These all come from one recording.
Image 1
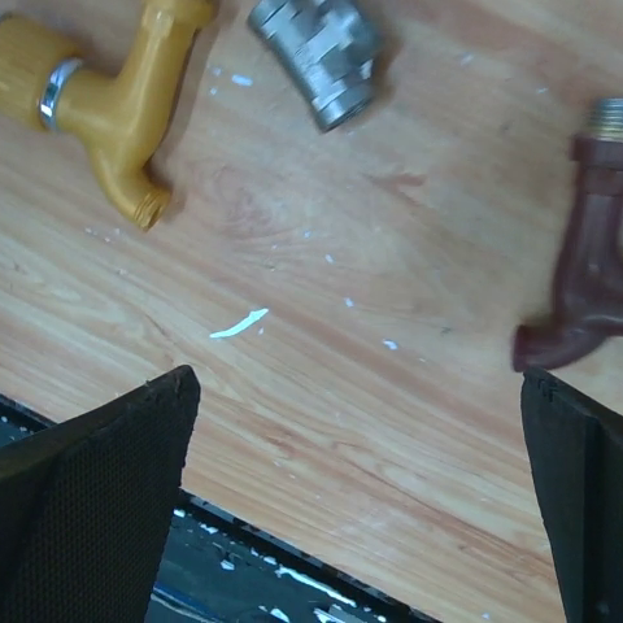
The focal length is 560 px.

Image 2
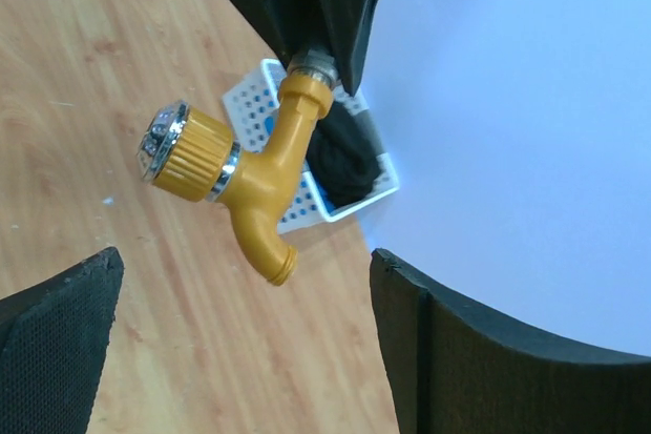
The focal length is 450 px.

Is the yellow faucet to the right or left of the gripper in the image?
Left.

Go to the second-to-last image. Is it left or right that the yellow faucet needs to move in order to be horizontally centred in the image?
Right.

